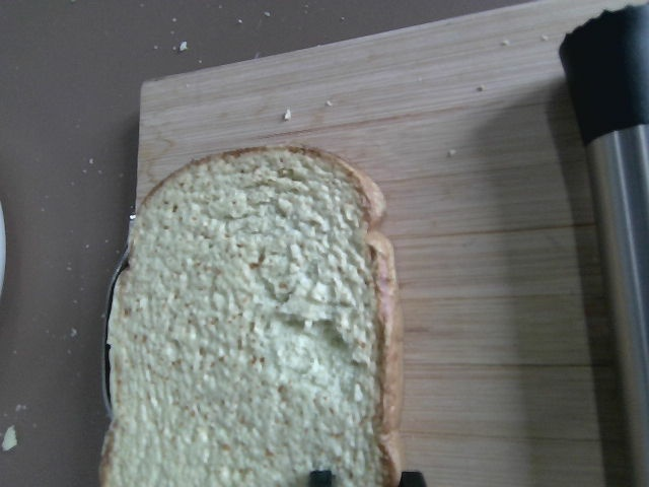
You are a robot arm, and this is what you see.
How much greater is the camera distance to the spot at pixel column 213, row 138 than to the spot at pixel column 617, row 16 (millimeters)? Roughly is fine. Answer in JSON. -> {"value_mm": 72}
Which one is more in the foreground, the spot at pixel column 20, row 379 or the spot at pixel column 361, row 255? Answer in JSON. -> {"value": "spot at pixel column 361, row 255"}
How far off is the spot at pixel column 358, row 255 from whoever took this picture (millimeters)? Roughly is fine. Answer in JSON. -> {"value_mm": 163}
Length of the straight line joining the spot at pixel column 617, row 16 and the spot at pixel column 314, row 309 (millimeters)? Roughly is fine. Answer in JSON. -> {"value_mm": 131}
